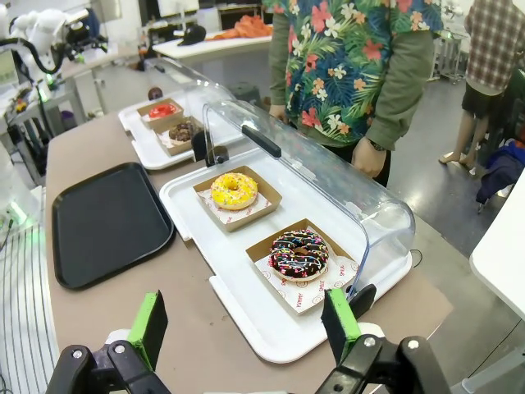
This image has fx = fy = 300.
> Would you mind estimating how wide the donut located at (x=299, y=252) is? Measure in cm. Reply in plain English.
It measures about 9.1cm.
> Depth to the square brown cardboard holder located at (x=265, y=188), please. Measure in cm. Reply in plain English.
61.0cm.
> Estimate the distance between the camera and the donut located at (x=299, y=252). Measure in cm. Reply in plain English.
Depth: 45.9cm.
